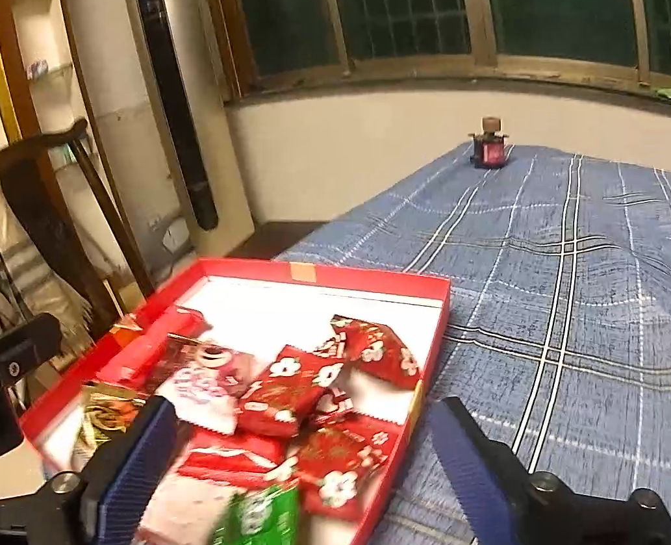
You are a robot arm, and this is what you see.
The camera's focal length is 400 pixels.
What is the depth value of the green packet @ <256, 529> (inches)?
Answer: From the lens, the green packet @ <256, 529> is about 6.3 in away.
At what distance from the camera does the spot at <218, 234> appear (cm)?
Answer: The spot at <218, 234> is at a depth of 204.4 cm.
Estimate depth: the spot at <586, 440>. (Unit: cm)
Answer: In camera coordinates, the spot at <586, 440> has a depth of 20.2 cm.
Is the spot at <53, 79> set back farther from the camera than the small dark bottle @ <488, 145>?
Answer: Yes
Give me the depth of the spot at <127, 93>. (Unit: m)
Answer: The z-distance from the camera to the spot at <127, 93> is 1.678 m.
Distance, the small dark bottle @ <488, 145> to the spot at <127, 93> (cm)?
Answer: The Euclidean distance from the small dark bottle @ <488, 145> to the spot at <127, 93> measures 179.8 cm.
